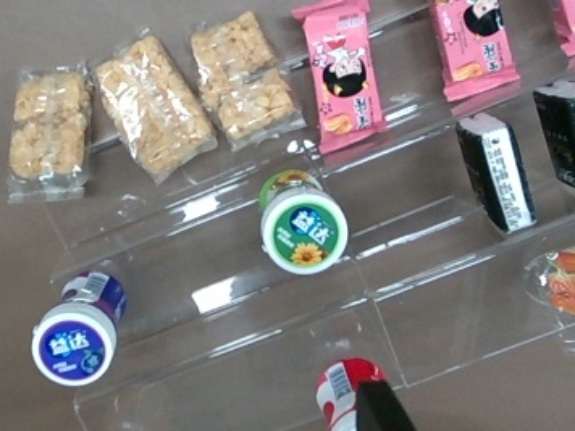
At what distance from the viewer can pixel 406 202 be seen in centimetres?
58.3

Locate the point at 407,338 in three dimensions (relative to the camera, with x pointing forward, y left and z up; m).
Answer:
(0.602, -0.110, -0.113)

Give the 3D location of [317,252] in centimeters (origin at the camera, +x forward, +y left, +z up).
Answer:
(41.3, -1.8, -2.4)

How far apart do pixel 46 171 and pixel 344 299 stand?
0.967 ft

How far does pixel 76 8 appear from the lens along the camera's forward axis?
1.681 feet

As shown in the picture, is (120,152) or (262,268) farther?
(262,268)

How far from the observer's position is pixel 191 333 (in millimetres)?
592

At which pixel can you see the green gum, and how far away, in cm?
(304, 226), 40.8 cm

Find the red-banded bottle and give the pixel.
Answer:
(344, 428)

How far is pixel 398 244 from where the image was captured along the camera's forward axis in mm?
590

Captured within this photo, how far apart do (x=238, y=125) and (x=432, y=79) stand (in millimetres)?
182

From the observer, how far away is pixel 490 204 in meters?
0.45

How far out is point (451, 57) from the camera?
0.49 metres

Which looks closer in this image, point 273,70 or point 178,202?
point 273,70

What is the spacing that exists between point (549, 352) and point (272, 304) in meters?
0.28

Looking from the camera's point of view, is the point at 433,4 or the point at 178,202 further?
the point at 178,202

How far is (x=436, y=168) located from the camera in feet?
1.90

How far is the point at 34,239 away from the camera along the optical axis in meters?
0.56

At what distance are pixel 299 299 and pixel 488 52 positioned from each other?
272 mm
